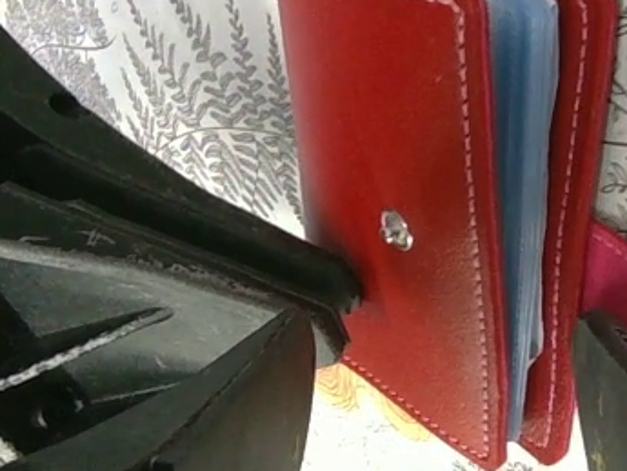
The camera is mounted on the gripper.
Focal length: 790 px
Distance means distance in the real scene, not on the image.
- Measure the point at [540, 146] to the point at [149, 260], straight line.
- approx 0.081 m
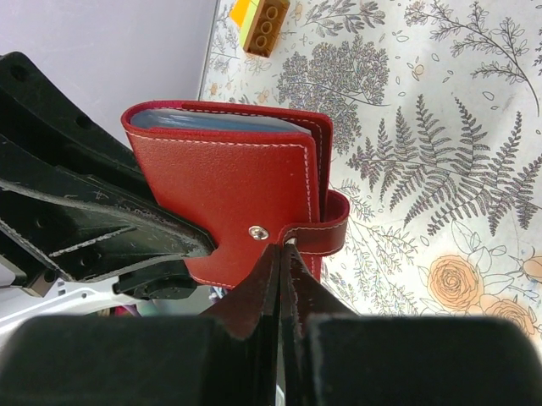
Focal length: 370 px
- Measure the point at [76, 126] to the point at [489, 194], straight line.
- approx 0.243 m
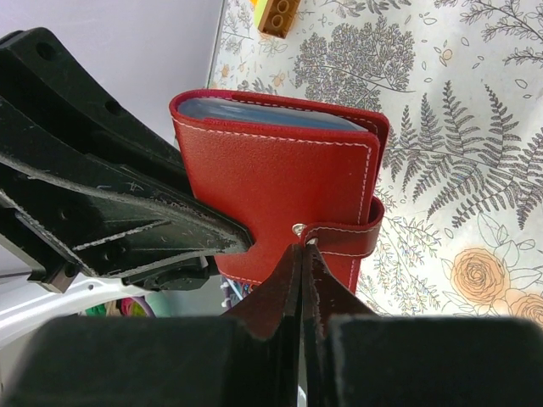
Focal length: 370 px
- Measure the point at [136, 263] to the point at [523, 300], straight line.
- approx 0.231 m
